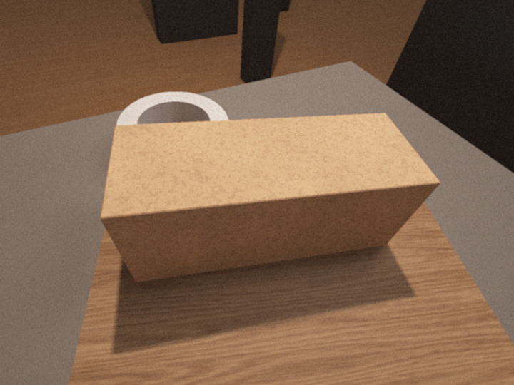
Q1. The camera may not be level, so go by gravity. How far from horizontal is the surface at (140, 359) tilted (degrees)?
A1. 0°

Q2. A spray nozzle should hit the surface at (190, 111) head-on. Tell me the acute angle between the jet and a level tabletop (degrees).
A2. 0°

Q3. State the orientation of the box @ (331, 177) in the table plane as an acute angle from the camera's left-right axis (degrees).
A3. 12°

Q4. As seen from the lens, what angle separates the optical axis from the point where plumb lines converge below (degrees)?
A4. 40°

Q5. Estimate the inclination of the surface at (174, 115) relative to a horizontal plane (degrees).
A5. 90°

